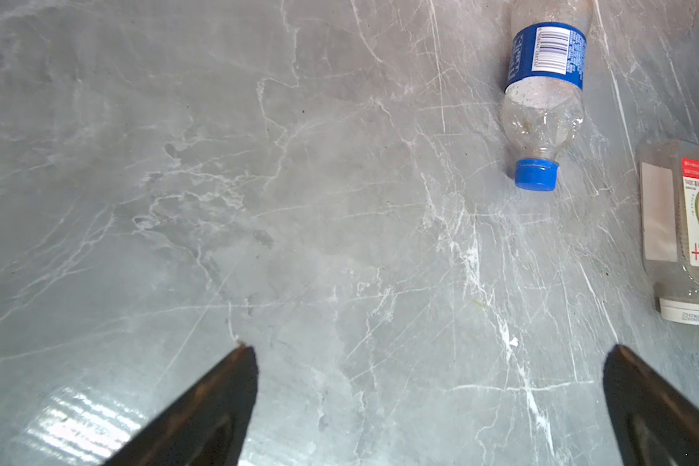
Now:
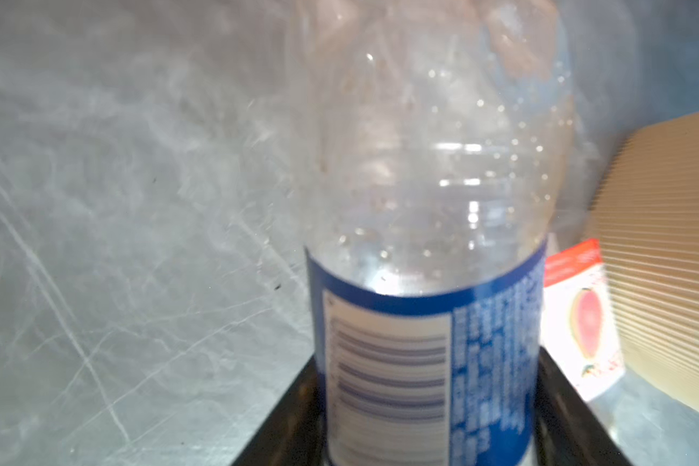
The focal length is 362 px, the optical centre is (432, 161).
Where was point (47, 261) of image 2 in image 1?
[437, 12]
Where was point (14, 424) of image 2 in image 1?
[403, 83]
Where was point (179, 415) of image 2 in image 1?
[469, 136]
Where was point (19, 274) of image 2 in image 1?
[425, 11]
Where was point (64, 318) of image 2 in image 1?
[436, 46]
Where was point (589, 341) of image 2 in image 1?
out of view
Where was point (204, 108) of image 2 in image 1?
out of view
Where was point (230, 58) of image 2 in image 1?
out of view
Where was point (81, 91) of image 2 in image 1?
out of view
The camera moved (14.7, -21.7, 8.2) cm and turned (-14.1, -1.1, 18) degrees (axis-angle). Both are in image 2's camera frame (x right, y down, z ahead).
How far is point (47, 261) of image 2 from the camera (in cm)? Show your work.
In image 1: (437, 12)
Lens distortion: small, but non-square pixels can throw off triangulation
Depth ≈ 17.1 cm
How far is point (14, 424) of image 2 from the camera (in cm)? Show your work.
In image 1: (403, 83)
Lens distortion: small, but non-square pixels can throw off triangulation
Depth ≈ 16.3 cm
